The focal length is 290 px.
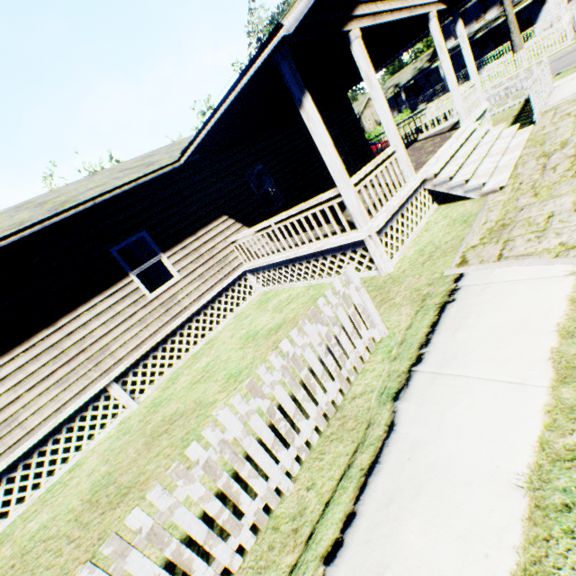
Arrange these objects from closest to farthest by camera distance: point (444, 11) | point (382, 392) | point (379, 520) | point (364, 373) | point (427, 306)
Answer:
1. point (379, 520)
2. point (382, 392)
3. point (364, 373)
4. point (427, 306)
5. point (444, 11)

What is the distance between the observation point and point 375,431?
10.1 ft

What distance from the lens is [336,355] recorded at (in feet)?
12.3

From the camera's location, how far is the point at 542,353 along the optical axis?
2.83 m

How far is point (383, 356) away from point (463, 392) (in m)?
1.26

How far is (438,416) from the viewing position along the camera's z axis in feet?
9.38

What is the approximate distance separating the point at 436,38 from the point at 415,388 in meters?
11.1

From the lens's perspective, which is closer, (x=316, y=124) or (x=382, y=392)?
(x=382, y=392)

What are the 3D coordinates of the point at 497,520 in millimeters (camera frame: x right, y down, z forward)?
(1466, 1630, 2018)

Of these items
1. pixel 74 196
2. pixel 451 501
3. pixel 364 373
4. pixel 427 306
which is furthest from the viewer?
pixel 74 196

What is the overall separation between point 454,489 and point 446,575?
0.56m

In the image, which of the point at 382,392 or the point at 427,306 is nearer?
the point at 382,392

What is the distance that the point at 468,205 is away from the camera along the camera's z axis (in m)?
6.86

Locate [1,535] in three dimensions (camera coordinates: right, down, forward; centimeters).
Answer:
(-559, 482, 562)

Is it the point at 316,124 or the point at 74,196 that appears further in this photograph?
the point at 74,196

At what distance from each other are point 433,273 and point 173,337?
22.2 feet

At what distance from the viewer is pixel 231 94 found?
5.10 m

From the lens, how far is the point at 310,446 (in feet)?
11.5

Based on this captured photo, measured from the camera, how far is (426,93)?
1631 inches

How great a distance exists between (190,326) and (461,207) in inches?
380

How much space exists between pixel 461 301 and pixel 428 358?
3.69ft

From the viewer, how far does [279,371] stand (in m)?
3.19

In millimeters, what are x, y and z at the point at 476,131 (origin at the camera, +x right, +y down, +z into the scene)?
(6076, -5032, 9281)
